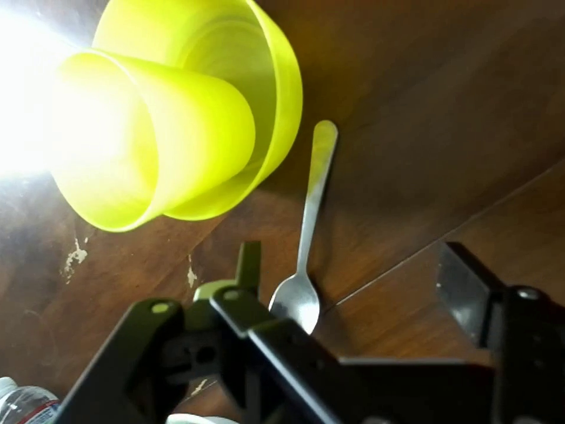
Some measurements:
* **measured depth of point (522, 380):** 81 millimeters
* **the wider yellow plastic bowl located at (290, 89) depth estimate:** 197 millimeters
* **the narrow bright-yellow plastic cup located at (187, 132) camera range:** 178 millimeters
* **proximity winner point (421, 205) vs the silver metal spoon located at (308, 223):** Point (421, 205)
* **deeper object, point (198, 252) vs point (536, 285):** Point (198, 252)
